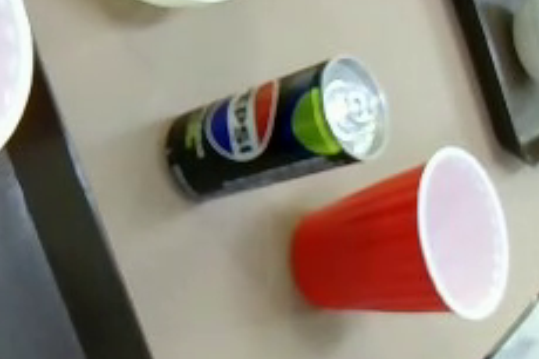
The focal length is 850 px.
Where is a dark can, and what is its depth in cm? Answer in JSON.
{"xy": [319, 116], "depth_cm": 38.9}
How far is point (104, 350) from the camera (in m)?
0.414
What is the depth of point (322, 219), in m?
0.503
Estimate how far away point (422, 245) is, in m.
0.422
